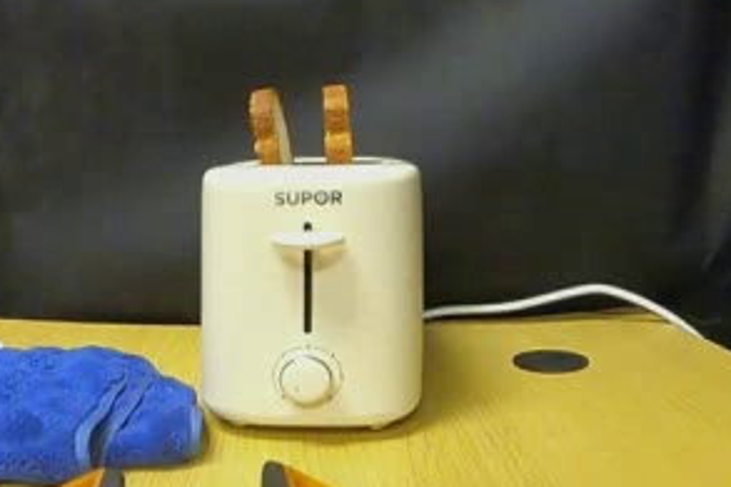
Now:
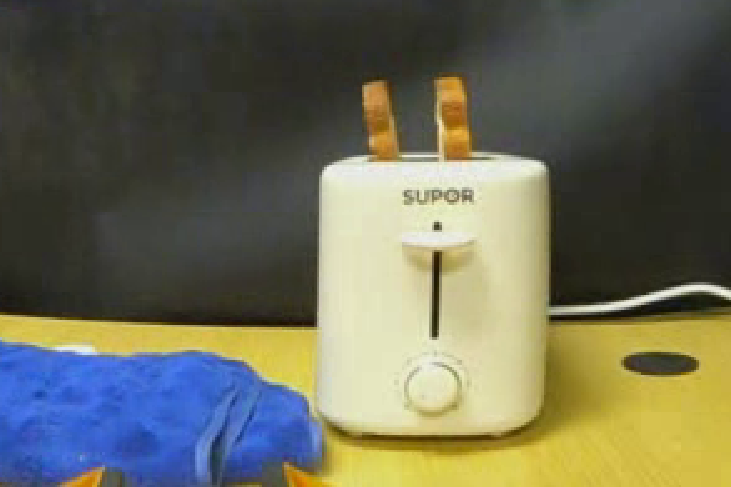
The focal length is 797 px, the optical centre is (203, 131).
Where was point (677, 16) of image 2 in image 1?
[572, 23]
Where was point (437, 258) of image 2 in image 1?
[308, 256]
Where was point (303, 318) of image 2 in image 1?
[192, 315]
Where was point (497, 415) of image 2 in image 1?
[373, 408]
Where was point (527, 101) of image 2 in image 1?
[422, 106]
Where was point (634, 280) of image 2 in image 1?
[529, 281]
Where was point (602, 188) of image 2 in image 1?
[494, 191]
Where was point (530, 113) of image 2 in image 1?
[425, 118]
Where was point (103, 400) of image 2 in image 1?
out of view
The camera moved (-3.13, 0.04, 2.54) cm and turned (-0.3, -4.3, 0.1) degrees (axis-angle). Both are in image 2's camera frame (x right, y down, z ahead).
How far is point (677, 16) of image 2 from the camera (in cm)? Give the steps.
Match in image 1: (572, 23)
Lens distortion: too large to triangulate
Estimated depth ≈ 57.8 cm
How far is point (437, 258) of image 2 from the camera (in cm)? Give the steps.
Match in image 1: (308, 256)
Lens distortion: too large to triangulate
Estimated depth ≈ 39.4 cm
